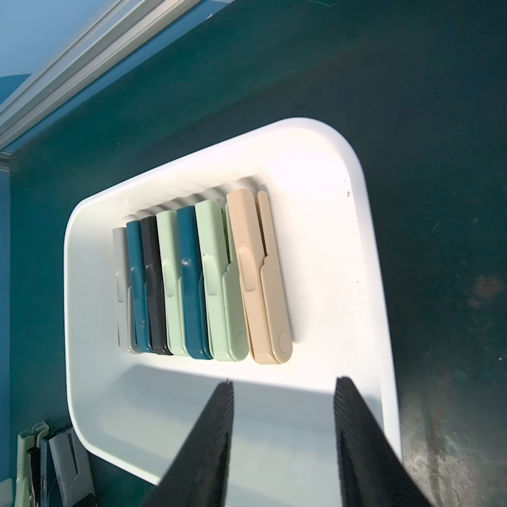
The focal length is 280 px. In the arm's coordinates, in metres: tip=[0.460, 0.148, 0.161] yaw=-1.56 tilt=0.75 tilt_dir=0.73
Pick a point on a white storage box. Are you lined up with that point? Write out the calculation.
White storage box: at (370, 263)
Spot straight below the gripper: (376, 330)
Offset right in the image ≈ 0.013 m, ignoring height (the point only appears left of the landing spot because of the viewpoint)
Offset up in the image ≈ 0.047 m
Image right, in the arm's axes = (cos(yaw), sin(yaw)) = (cos(-1.56), sin(-1.56)) = (0.011, -1.000)
Image up, in the arm's axes = (-sin(yaw), cos(yaw)) = (1.000, 0.011)
Move = offset right · image right + offset up · image up = 0.013 · (0.011, -1.000) + 0.047 · (1.000, 0.011) = (0.047, -0.012) m
Target = tip + move = (0.460, 0.148) + (0.047, -0.012) = (0.507, 0.136) m
Length of the move = √(0.047² + (-0.012)²) = 0.049 m
Lined up (within 0.02 m)? 0.049 ≥ 0.02, so no
